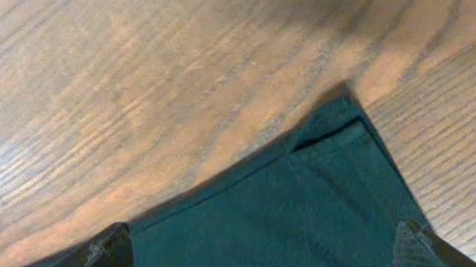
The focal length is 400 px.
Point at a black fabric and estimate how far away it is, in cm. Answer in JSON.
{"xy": [265, 251], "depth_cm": 24.1}
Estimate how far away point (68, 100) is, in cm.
30.1
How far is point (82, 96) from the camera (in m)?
0.296
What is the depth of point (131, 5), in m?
0.285
